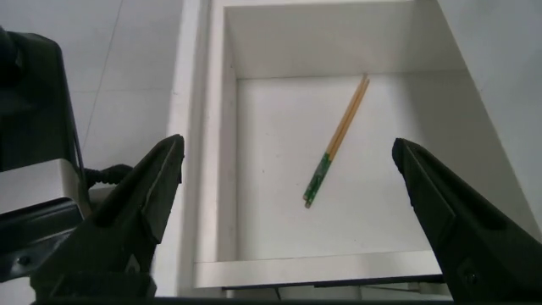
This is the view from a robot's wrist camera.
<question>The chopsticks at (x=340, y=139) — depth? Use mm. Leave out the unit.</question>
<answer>416</answer>
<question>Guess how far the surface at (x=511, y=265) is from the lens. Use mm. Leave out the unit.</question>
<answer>65</answer>
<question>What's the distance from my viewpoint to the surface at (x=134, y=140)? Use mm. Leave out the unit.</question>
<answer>866</answer>
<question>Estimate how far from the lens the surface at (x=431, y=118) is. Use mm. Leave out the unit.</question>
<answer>430</answer>
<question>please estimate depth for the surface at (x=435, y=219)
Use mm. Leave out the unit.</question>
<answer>91</answer>
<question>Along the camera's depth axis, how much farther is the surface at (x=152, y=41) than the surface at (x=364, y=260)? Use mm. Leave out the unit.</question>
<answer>821</answer>
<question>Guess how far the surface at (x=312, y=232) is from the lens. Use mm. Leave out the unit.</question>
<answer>354</answer>
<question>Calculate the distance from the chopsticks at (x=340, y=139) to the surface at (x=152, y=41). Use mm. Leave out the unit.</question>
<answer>917</answer>
